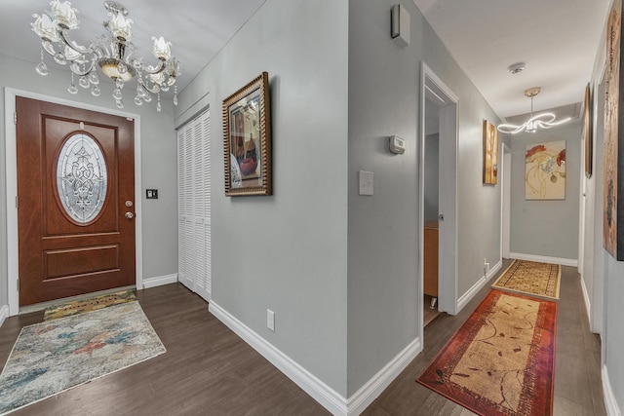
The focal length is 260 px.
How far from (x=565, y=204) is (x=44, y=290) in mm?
7354

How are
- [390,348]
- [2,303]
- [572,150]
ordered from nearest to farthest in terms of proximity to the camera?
[390,348] → [2,303] → [572,150]

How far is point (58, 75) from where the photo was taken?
276 cm

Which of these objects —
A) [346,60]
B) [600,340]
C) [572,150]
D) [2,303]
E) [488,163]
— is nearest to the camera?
[346,60]

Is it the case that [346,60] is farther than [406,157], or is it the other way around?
[406,157]

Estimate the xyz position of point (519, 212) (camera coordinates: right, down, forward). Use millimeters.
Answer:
(3858, 91, 4840)

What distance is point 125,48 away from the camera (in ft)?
6.02

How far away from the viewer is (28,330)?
2.24 m

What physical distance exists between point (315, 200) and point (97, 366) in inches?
73.8

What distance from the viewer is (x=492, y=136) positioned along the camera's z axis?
140 inches

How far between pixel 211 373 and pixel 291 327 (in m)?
0.62

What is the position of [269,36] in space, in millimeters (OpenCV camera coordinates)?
(-294, -1190, 1802)

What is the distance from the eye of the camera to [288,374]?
1661mm

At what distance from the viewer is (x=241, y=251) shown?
2145 millimetres

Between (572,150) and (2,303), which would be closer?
(2,303)

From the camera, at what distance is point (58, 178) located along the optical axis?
2771mm

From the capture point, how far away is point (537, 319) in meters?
2.44

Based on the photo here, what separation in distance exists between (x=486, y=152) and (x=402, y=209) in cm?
229

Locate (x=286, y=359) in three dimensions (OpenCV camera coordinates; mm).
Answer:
(-167, 985, 1683)

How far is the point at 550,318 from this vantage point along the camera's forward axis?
2.46m

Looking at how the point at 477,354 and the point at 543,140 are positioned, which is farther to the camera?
the point at 543,140

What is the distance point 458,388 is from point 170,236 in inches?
138

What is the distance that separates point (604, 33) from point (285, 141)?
2.64 metres
